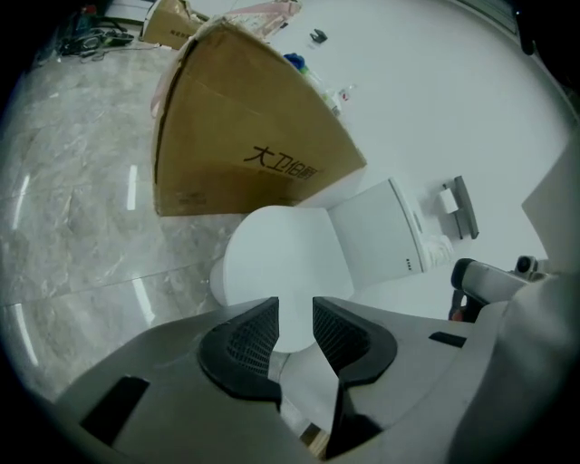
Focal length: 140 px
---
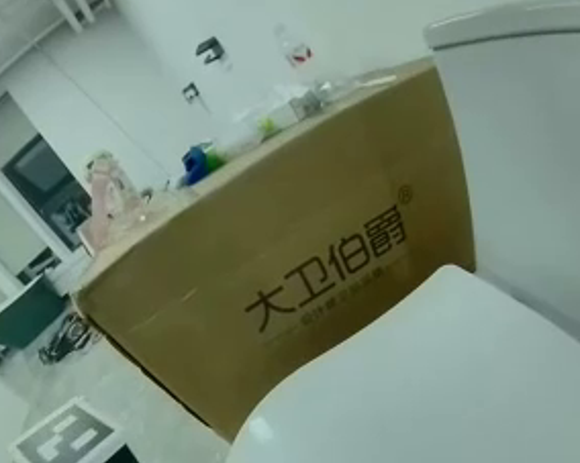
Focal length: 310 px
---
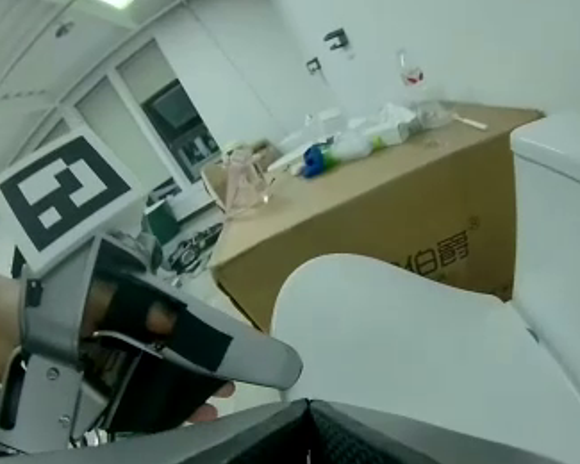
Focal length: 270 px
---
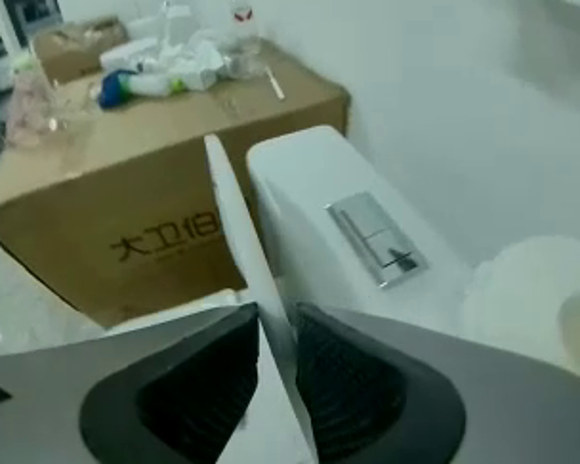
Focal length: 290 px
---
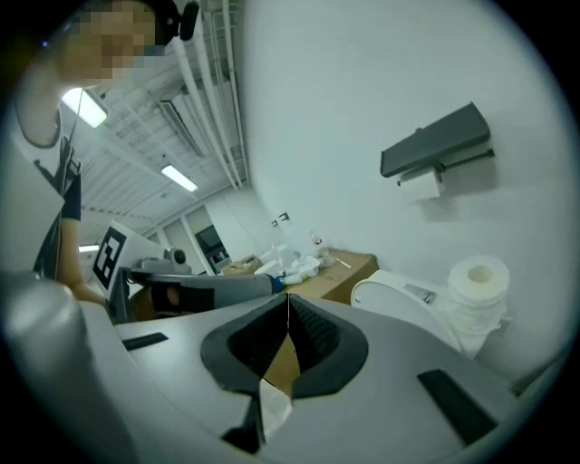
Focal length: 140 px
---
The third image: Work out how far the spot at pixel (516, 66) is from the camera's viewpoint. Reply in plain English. Measured from the camera, the spot at pixel (516, 66) is 45.6 cm away.
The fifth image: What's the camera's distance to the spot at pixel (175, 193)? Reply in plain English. The distance between the lens and the spot at pixel (175, 193) is 285.6 cm.
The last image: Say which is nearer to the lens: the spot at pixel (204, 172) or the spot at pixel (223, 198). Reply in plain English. For the spot at pixel (204, 172) versus the spot at pixel (223, 198), closer to the camera is the spot at pixel (204, 172).
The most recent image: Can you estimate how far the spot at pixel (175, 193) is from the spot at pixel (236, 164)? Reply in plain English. Measured point to point, the spot at pixel (236, 164) and the spot at pixel (175, 193) are 178.5 cm apart.
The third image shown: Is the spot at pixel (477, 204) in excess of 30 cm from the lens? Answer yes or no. yes
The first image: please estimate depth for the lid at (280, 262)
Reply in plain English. Looking through the camera, the lid at (280, 262) is about 30.2 cm away.
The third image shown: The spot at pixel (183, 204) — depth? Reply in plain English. The camera is separated from the spot at pixel (183, 204) by 428.0 cm.
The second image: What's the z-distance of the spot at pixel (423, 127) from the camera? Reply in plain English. Measured from the camera, the spot at pixel (423, 127) is 57.1 cm away.
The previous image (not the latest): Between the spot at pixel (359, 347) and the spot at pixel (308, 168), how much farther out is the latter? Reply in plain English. From the viewpoint, the spot at pixel (308, 168) is farther than the spot at pixel (359, 347) by approximately 21.7 cm.
